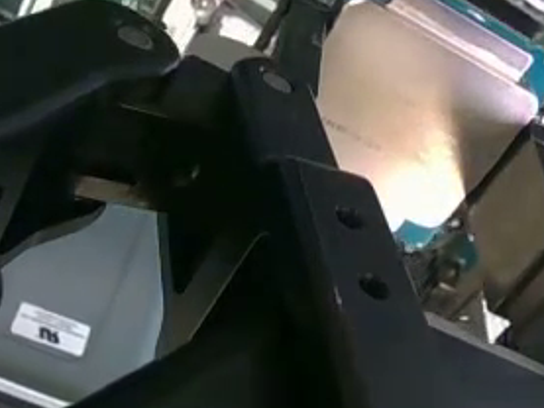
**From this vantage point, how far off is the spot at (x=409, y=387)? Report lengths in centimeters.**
From the viewpoint of this photo, the spot at (x=409, y=387) is 6.9 centimeters away.

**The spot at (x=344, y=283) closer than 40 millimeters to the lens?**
No

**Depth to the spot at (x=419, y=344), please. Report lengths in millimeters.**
In this image, the depth of the spot at (x=419, y=344) is roughly 75 millimeters.

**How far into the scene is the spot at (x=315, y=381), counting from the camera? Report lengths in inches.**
Looking through the camera, the spot at (x=315, y=381) is about 2.8 inches away.

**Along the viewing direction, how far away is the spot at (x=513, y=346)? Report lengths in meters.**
The z-distance from the camera to the spot at (x=513, y=346) is 0.117 meters.

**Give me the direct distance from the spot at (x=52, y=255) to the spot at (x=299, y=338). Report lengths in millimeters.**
Going straight from the spot at (x=52, y=255) to the spot at (x=299, y=338) covers 313 millimeters.

